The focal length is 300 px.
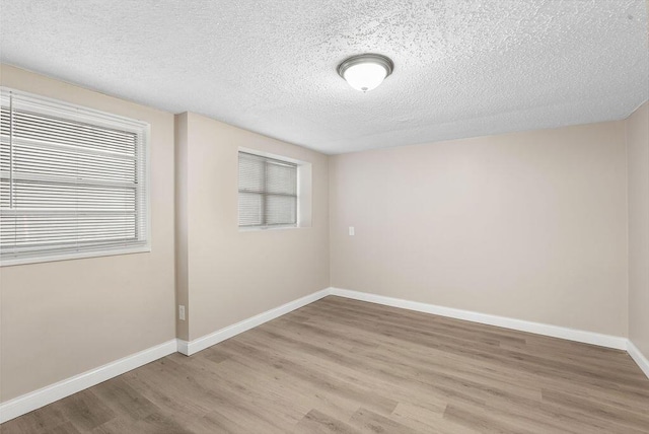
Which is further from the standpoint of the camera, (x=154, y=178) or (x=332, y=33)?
(x=154, y=178)

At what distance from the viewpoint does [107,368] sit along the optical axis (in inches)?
97.6

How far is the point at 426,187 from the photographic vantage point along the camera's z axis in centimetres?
416

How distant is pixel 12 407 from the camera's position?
200 centimetres

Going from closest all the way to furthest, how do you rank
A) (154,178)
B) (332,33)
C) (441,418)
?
1. (332,33)
2. (441,418)
3. (154,178)

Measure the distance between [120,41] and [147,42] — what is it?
15cm

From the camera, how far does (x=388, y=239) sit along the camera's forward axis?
4.48m

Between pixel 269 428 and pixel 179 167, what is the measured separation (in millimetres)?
2363

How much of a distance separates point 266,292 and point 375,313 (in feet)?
4.98

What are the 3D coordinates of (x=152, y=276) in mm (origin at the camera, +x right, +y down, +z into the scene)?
(-1603, 553, 2816)

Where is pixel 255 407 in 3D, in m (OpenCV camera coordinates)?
(-0.49, 1.35, 2.15)

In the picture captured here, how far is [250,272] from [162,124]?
1.83m

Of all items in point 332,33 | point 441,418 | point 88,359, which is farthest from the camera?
point 88,359

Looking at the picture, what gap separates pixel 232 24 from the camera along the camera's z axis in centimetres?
157

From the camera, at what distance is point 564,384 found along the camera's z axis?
2.41 metres

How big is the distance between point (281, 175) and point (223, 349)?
2.37 meters

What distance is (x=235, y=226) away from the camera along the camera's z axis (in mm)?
3395

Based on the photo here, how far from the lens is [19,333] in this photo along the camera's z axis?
2.05 m

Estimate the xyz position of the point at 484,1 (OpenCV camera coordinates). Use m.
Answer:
(0.74, -0.99, 1.39)

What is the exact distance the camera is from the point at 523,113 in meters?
2.88

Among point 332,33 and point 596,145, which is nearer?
point 332,33

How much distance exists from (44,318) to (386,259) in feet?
12.3

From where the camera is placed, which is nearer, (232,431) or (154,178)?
(232,431)
